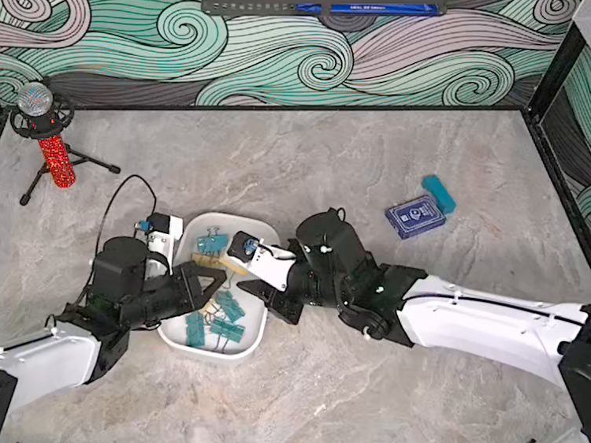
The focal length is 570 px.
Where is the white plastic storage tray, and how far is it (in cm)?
(233, 322), 92.0 cm
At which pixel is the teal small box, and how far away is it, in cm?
(444, 200), 106.8 cm
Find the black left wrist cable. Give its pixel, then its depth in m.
(100, 236), 0.693 m
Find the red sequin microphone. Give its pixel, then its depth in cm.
(40, 115), 87.7 cm
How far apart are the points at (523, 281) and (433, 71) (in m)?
0.46
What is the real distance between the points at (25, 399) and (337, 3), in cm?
70.1
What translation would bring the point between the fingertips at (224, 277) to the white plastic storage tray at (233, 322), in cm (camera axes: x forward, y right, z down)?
5.2, 1.3, 8.4
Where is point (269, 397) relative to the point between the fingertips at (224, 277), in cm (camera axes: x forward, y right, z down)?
-1.6, 6.7, 17.6
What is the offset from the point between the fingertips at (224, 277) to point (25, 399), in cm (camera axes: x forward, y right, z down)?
-33.5, -17.7, 4.2
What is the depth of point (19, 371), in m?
0.51
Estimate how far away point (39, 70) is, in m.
1.21
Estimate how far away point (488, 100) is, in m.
1.27
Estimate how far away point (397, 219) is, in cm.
103.9
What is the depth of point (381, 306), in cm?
62.6
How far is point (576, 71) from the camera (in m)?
1.15
